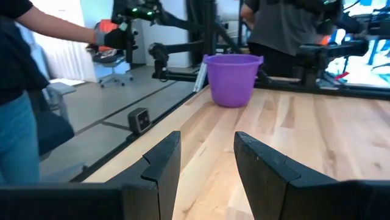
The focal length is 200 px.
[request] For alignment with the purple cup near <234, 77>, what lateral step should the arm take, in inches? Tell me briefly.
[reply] About 3.7 inches right.
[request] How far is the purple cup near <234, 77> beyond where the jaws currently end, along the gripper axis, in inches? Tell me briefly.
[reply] 16.5 inches forward.
